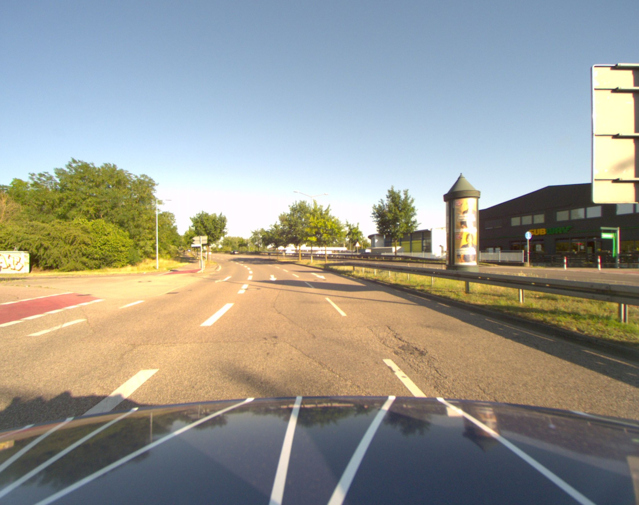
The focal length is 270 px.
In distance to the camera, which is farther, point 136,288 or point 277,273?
point 277,273

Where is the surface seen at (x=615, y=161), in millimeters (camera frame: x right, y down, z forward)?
(6364, -1955, 6499)

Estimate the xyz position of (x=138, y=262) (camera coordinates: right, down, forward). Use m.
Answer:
(-23.19, 1.29, 33.37)

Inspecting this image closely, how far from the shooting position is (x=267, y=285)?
15345 millimetres

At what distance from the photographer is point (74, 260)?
2644 cm

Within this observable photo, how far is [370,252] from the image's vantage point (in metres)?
49.5

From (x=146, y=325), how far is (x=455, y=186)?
15.2m

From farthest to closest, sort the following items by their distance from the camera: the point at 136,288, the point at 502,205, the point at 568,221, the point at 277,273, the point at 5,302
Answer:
the point at 502,205
the point at 568,221
the point at 277,273
the point at 136,288
the point at 5,302

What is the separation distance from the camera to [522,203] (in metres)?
34.0

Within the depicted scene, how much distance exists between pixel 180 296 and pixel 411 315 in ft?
31.7

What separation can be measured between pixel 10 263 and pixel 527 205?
53.5 metres

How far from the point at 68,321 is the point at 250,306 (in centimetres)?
498

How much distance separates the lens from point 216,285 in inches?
613

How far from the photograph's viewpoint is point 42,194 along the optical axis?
116 ft

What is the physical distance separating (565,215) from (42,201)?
63.7 m

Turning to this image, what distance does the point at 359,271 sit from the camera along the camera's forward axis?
70.9 feet

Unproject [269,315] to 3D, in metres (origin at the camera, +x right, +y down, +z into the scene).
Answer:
(-1.44, 1.81, 7.70)

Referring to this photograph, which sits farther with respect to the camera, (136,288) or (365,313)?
(136,288)

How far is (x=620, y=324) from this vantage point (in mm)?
5628

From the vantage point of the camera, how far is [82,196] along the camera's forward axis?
113ft

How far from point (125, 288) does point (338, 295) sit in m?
11.7

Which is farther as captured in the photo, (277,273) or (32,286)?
(277,273)

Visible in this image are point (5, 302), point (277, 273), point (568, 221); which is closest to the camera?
point (5, 302)
